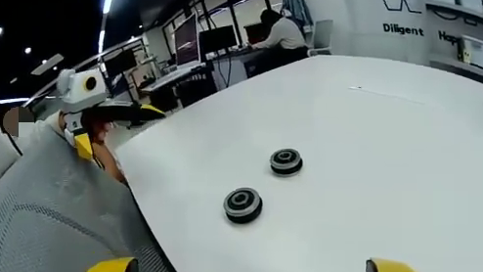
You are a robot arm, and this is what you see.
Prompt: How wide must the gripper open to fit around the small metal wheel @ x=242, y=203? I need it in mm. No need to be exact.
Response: approximately 44 mm

